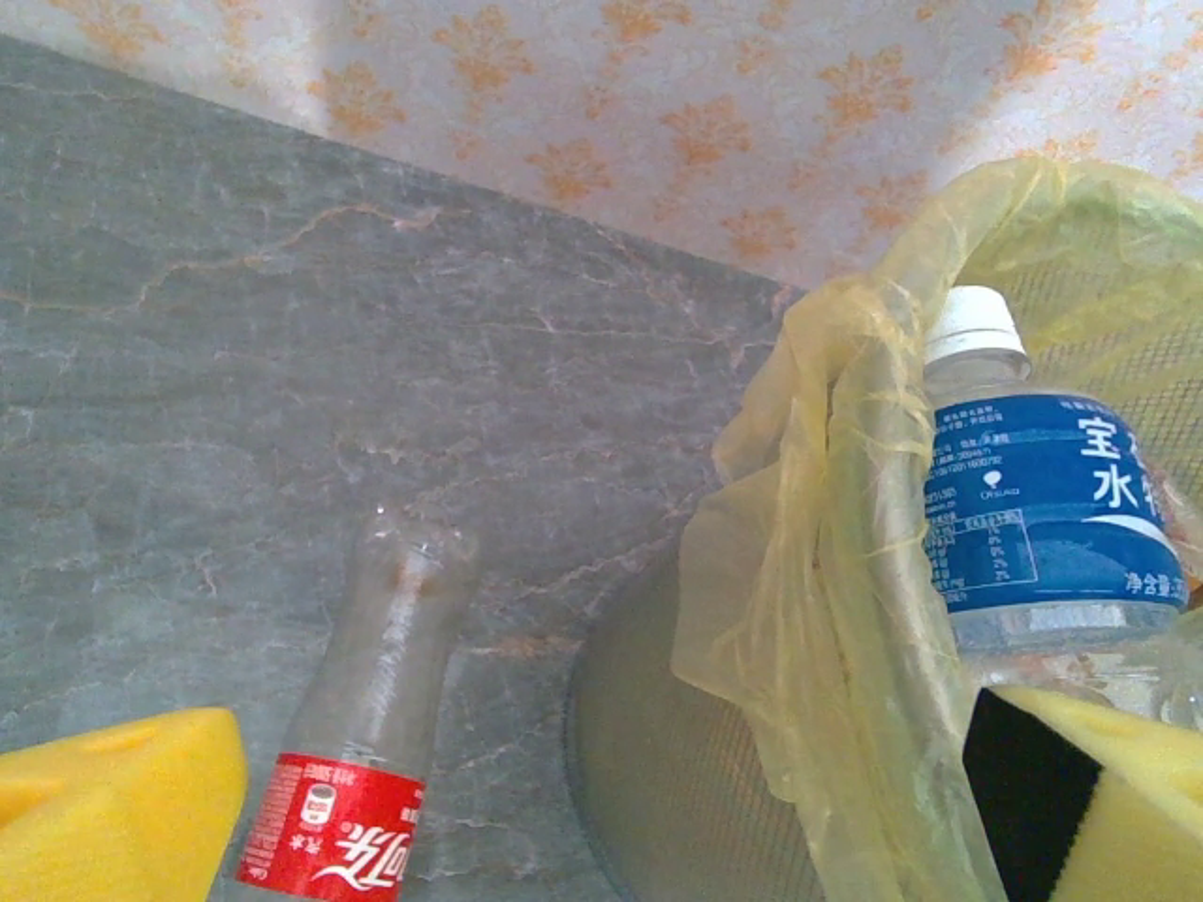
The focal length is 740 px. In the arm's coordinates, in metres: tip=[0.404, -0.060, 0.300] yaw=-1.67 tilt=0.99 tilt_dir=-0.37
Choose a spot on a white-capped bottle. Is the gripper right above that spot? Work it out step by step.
White-capped bottle: pixel (1055, 562)
Spot straight below the gripper: (389, 807)
Offset right in the picture ~ 0.102 m
Offset up in the picture ~ 0.036 m
Picture right, in the arm's axes = (cos(yaw), sin(yaw)) = (cos(-1.67), sin(-1.67)) = (-0.099, -0.995)
Picture up, in the arm's axes = (-sin(yaw), cos(yaw)) = (0.995, -0.099)
Move = offset right * picture right + offset up * picture up = 0.102 * (-0.099, -0.995) + 0.036 * (0.995, -0.099) = (0.026, -0.105) m
New position = tip + move = (0.404, -0.060) + (0.026, -0.105) = (0.430, -0.165) m
Distance to move = sqrt(0.026**2 + (-0.105)**2) = 0.108 m
Lined up (within 0.02 m)? 0.108 >= 0.02, so no
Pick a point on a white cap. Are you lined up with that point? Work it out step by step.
White cap: pixel (974, 320)
Spot straight below the gripper: (389, 807)
Offset right in the picture ~ 0.111 m
Offset up in the picture ~ 0.107 m
Picture right, in the arm's axes = (cos(yaw), sin(yaw)) = (cos(-1.67), sin(-1.67)) = (-0.099, -0.995)
Picture up, in the arm's axes = (-sin(yaw), cos(yaw)) = (0.995, -0.099)
Move = offset right * picture right + offset up * picture up = 0.111 * (-0.099, -0.995) + 0.107 * (0.995, -0.099) = (0.095, -0.121) m
New position = tip + move = (0.404, -0.060) + (0.095, -0.121) = (0.499, -0.181) m
Distance to move = sqrt(0.095**2 + (-0.121)**2) = 0.154 m
Lined up (within 0.02 m)? 0.154 >= 0.02, so no
